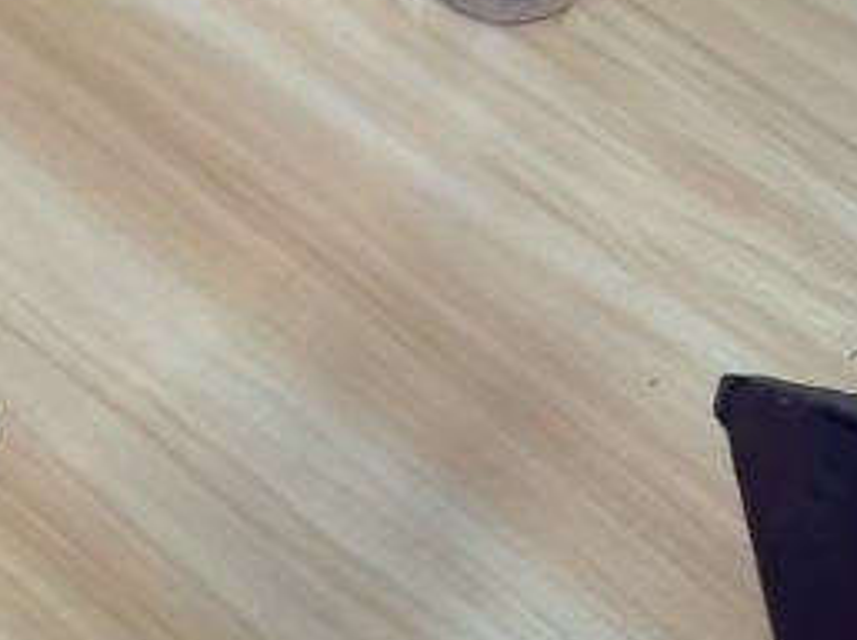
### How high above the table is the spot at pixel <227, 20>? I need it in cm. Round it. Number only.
0

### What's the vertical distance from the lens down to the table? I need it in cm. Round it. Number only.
32

